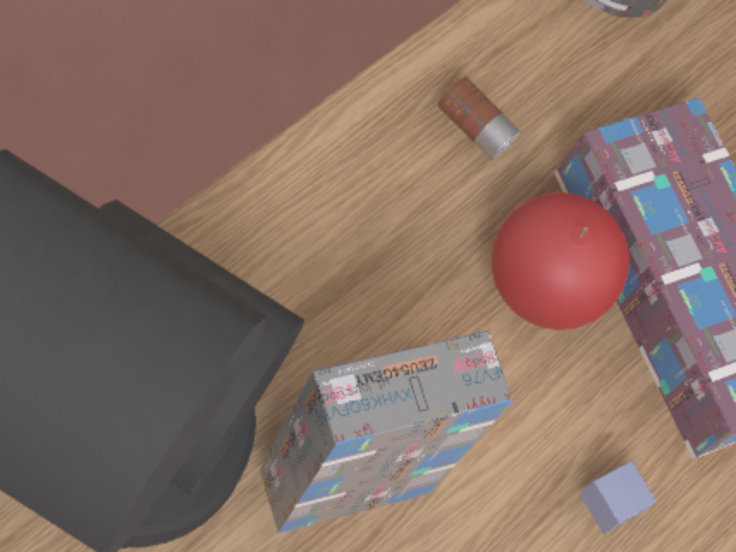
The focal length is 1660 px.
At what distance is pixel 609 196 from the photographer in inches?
39.73

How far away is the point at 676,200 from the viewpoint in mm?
1010

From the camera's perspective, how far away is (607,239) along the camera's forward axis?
0.97 meters

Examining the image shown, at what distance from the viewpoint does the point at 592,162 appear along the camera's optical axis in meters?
1.02

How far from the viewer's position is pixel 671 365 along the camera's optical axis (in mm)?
1000

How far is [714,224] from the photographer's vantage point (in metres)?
1.01

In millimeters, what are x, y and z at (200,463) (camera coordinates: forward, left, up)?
(774, 77, -87)

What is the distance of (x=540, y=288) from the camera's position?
38.06 inches

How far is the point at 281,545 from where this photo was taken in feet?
3.08

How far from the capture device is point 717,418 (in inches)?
38.10

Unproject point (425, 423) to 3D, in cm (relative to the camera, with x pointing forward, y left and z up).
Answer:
(80.1, -2.8, -7.1)
